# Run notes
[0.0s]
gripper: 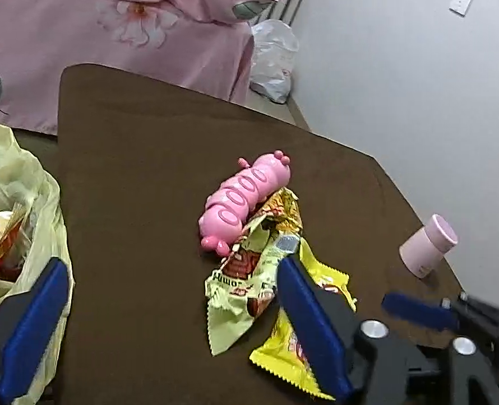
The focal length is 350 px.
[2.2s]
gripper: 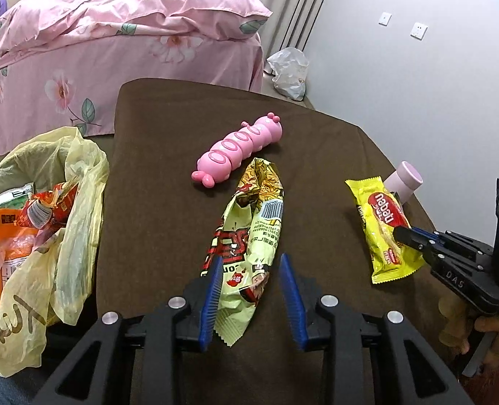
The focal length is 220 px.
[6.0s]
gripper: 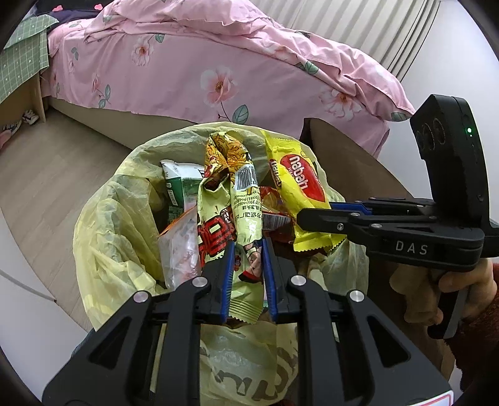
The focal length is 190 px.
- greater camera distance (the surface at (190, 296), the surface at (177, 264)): the surface at (177, 264)
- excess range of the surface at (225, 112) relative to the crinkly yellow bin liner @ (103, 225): 0.39 m
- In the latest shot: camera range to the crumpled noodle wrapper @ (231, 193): 0.14 m
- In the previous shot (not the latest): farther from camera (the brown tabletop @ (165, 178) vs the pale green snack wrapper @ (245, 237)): the brown tabletop
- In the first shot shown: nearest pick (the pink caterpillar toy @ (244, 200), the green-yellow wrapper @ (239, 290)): the green-yellow wrapper
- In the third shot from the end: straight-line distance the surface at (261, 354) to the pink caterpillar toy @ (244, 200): 0.12 m
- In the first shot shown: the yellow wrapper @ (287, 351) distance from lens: 0.19 m
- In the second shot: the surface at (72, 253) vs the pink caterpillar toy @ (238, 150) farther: the pink caterpillar toy @ (238, 150)
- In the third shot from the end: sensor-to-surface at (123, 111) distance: 0.31 m
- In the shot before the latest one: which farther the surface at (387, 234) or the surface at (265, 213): the surface at (387, 234)
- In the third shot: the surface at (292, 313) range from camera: 0.07 m
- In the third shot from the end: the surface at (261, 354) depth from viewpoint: 0.19 m
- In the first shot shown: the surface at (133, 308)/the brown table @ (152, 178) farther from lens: the brown table @ (152, 178)
